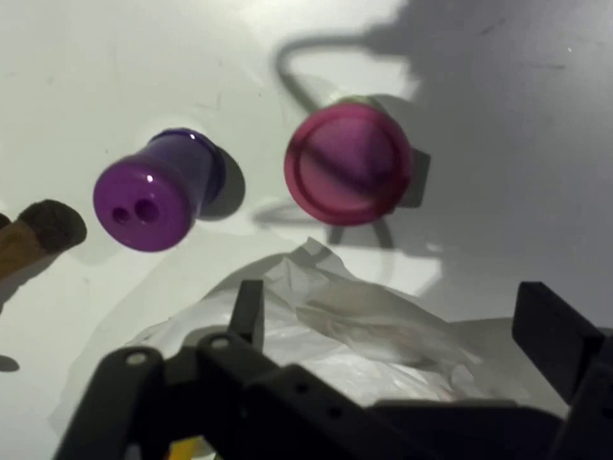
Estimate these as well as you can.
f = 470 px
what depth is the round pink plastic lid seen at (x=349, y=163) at Roughly 18.8 cm.
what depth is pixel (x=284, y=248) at Roughly 27.2 cm.
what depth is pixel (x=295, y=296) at Roughly 24.5 cm.
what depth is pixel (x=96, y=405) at Roughly 9.2 cm.
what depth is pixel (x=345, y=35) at Roughly 21.4 cm.
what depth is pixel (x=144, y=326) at Roughly 31.8 cm.
